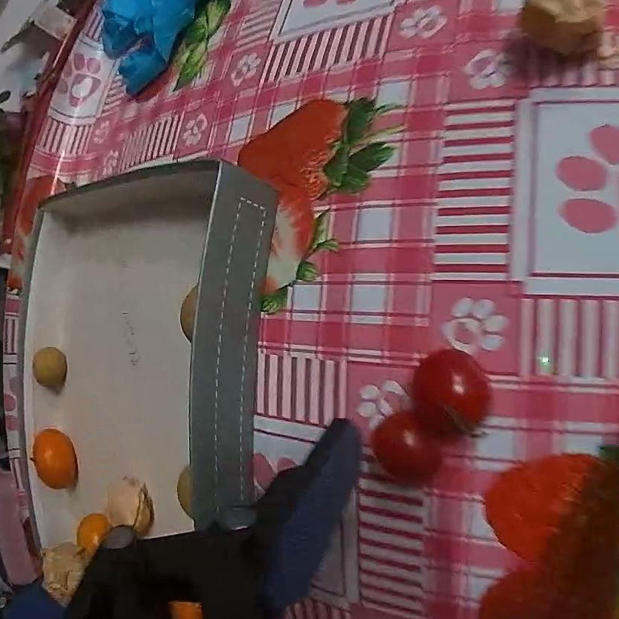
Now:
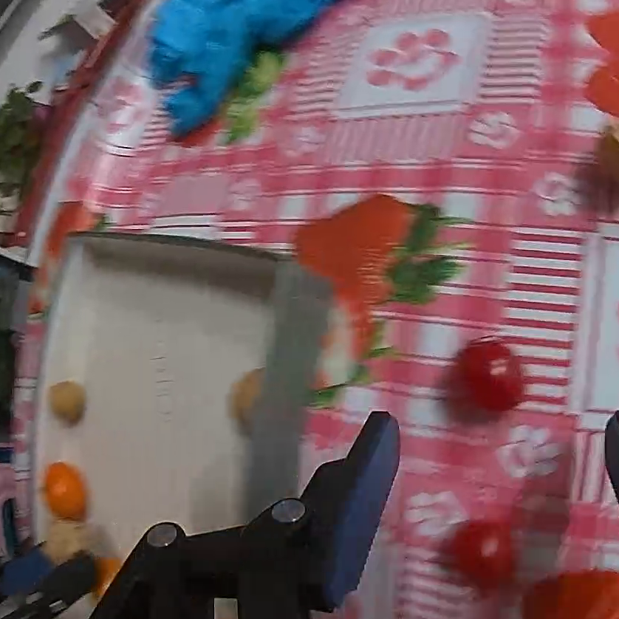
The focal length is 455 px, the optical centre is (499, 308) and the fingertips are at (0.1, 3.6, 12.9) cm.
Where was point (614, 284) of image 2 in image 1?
[549, 145]
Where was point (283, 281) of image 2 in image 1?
[227, 187]
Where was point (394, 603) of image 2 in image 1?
[356, 513]
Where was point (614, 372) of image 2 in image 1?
[558, 233]
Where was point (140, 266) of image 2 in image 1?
[105, 218]
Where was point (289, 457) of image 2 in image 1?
[242, 366]
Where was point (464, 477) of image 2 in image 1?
[411, 362]
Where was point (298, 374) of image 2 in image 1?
[243, 279]
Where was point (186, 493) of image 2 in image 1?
[158, 432]
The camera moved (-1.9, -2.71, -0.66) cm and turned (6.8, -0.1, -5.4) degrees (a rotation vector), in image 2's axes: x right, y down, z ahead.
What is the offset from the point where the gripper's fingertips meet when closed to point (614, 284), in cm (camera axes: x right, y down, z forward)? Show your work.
Match in image 1: (549, 145)
Lens distortion: too large to triangulate
Depth by eye: about 15.8 cm
Right of the camera = (x - centre x) * depth / focal length = (614 - 499) * 15.8 / 455 = 4.0 cm
Down from the camera = (y - centre y) * depth / focal length = (284 - 308) * 15.8 / 455 = -0.8 cm
From the fingertips = (right, down, depth) - fingertips = (4.0, -0.8, 15.8) - (0.1, 3.6, 12.9) = (3.9, -4.4, 2.9) cm
Between the fingers? no
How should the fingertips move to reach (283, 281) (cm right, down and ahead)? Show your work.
Match in image 1: (227, 187)
Lens distortion: too large to triangulate
Depth by eye: about 14.2 cm
Right of the camera: about -7.3 cm
Down from the camera: about -0.9 cm
From the fingertips = (right, down, depth) - fingertips = (-7.3, -0.9, 14.2) - (0.1, 3.6, 12.9) = (-7.4, -4.5, 1.3) cm
Between the fingers? no
